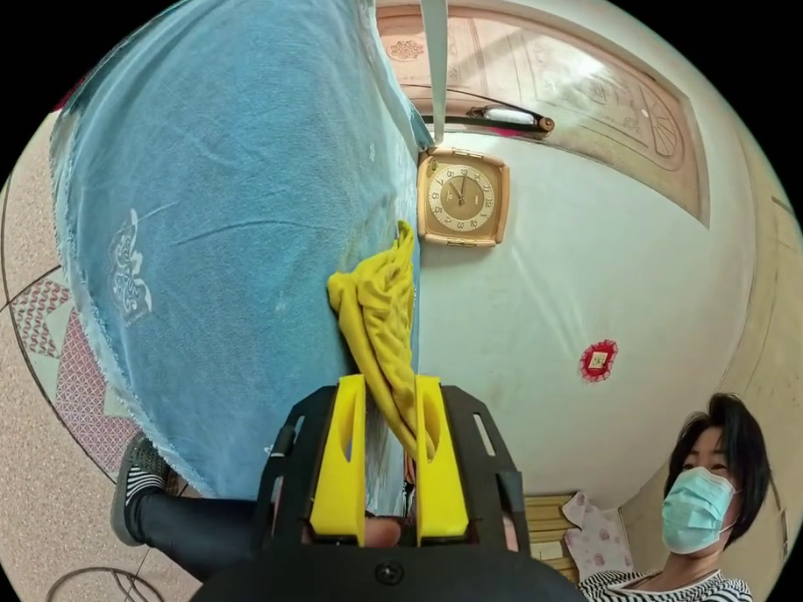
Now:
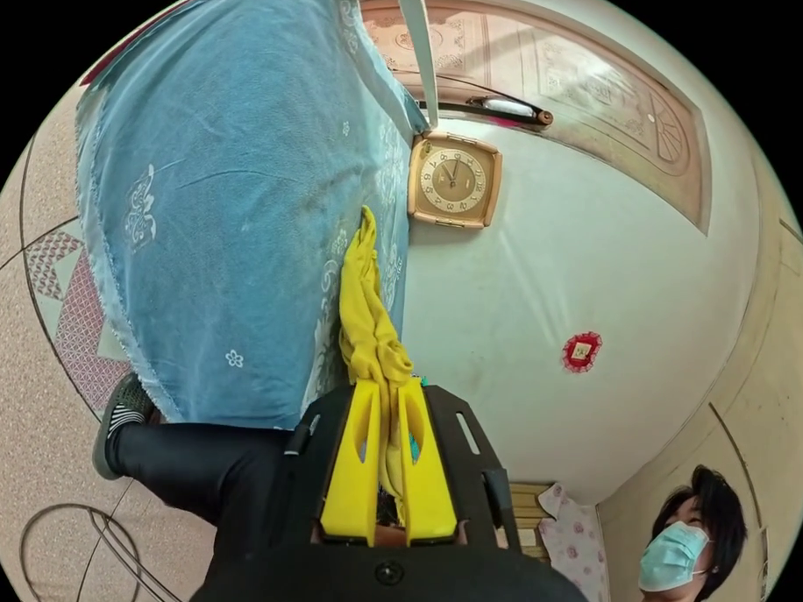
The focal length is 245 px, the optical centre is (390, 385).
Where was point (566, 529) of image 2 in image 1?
[592, 538]
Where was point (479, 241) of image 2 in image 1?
[491, 259]
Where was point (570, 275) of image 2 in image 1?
[583, 285]
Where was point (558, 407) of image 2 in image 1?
[578, 416]
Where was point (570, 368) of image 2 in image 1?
[588, 378]
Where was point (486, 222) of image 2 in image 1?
[497, 238]
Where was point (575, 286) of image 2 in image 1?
[589, 296]
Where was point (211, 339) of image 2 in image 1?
[244, 431]
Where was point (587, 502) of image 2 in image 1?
[610, 506]
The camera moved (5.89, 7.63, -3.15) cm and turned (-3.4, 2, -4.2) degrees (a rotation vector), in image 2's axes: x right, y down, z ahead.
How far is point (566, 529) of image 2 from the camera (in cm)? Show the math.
Same point in image 1: (592, 538)
Lens distortion: too large to triangulate
Depth by eye ~ 175.8 cm
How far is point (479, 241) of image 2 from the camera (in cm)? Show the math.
Same point in image 1: (491, 259)
Lens distortion: too large to triangulate
Depth by eye ~ 103.2 cm
